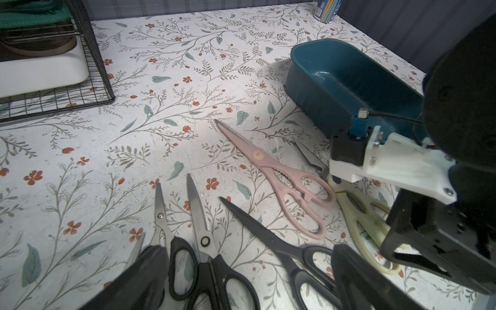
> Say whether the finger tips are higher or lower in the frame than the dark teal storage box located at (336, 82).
lower
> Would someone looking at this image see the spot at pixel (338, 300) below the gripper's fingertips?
yes
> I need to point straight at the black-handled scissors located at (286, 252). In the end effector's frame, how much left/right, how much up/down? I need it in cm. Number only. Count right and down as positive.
(+4.3, +8.8)
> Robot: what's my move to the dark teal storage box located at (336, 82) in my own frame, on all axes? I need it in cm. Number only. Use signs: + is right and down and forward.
(+19.5, -4.8, +34.3)
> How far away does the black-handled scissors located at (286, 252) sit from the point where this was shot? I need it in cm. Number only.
19.1
